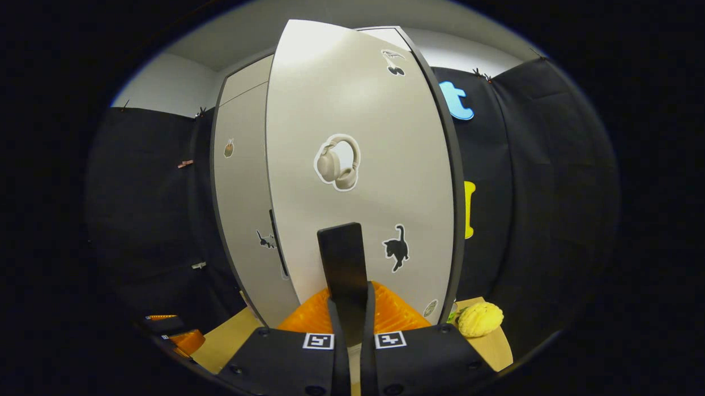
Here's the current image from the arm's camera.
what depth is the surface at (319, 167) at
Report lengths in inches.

5.3 in

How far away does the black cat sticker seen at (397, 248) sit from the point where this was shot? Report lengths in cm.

16.8 cm

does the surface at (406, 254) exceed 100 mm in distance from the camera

yes

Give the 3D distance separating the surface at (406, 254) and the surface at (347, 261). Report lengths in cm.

8.7 cm

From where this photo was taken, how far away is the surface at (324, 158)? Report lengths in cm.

13.6 cm

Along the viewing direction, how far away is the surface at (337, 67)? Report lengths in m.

0.142 m

